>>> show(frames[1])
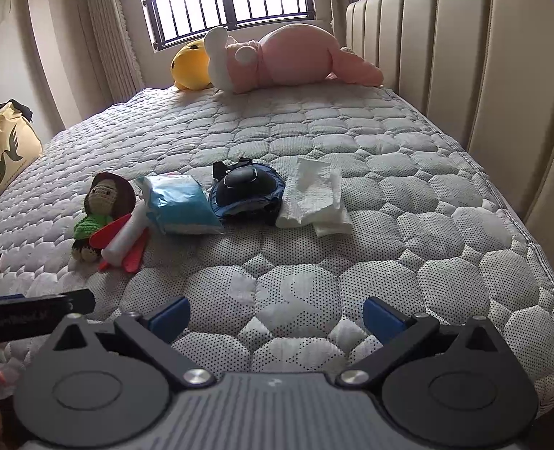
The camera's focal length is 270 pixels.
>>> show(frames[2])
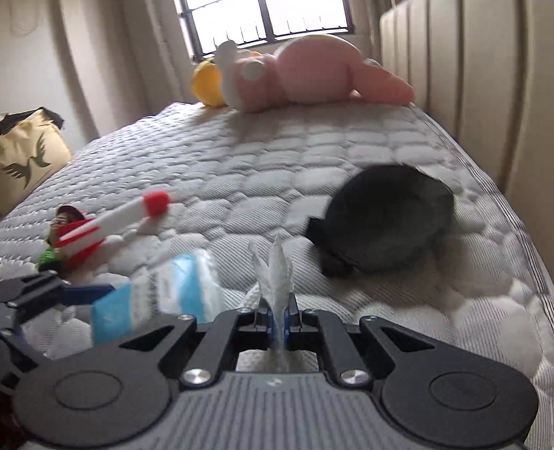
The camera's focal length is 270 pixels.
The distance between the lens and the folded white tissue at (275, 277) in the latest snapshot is 126 mm.
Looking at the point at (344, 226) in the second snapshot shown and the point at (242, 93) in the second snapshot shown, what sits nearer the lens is the point at (344, 226) in the second snapshot shown.
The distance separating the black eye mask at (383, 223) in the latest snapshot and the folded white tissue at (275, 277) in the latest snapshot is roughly 126 mm.
